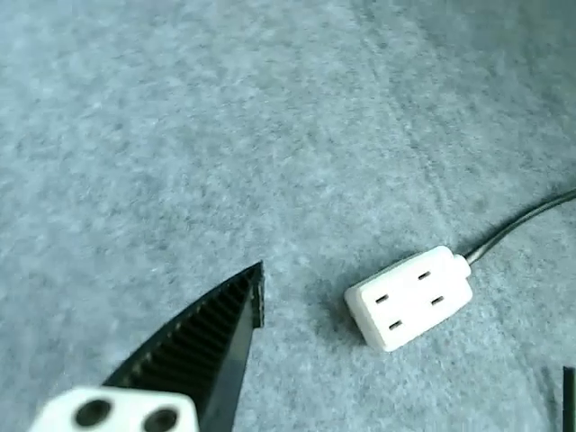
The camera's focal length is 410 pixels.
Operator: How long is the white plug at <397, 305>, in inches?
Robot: It's 2.3 inches long.
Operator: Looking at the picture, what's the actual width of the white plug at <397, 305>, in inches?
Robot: Something like 1.2 inches.
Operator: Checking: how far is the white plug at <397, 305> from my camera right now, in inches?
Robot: Depth: 6.8 inches.
